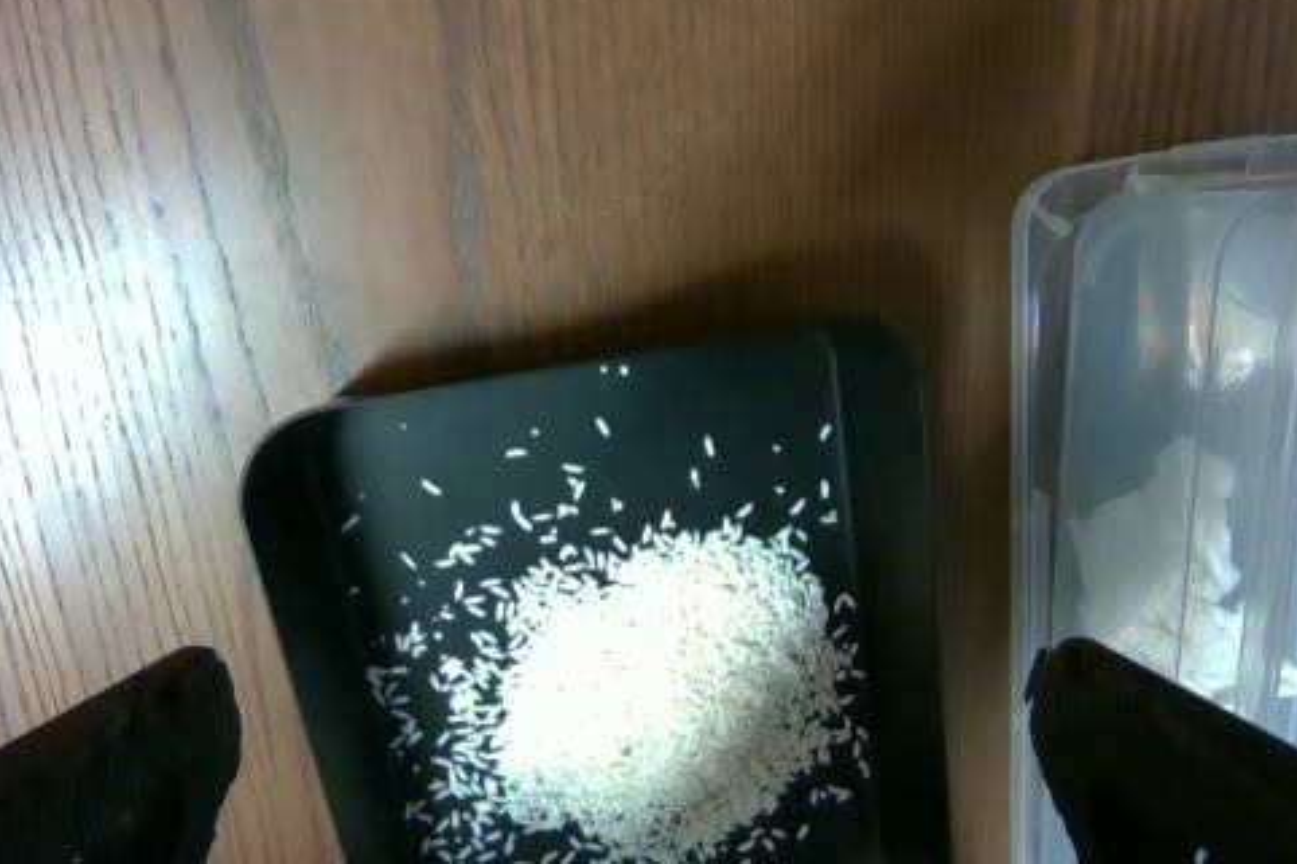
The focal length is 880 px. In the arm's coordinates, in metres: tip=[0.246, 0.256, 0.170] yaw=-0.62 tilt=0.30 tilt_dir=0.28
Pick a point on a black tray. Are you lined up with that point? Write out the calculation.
Black tray: at (749, 394)
Spot straight below the gripper: (517, 359)
Error right in the image ~ 0.074 m
Error up in the image ~ -0.012 m
Image right, in the arm's axes = (cos(yaw), sin(yaw)) = (cos(-0.62), sin(-0.62)) = (0.814, -0.581)
Image up, in the arm's axes = (-sin(yaw), cos(yaw)) = (0.581, 0.814)
Move = error right * image right + error up * image up = 0.074 * (0.814, -0.581) + (-0.012) * (0.581, 0.814) = (0.053, -0.053) m
Goal = tip + move = (0.246, 0.256) + (0.053, -0.053) = (0.299, 0.203) m
Length of the move = sqrt(0.053**2 + (-0.053)**2) = 0.075 m
Lined up (within 0.02 m)? 0.075 >= 0.02, so no
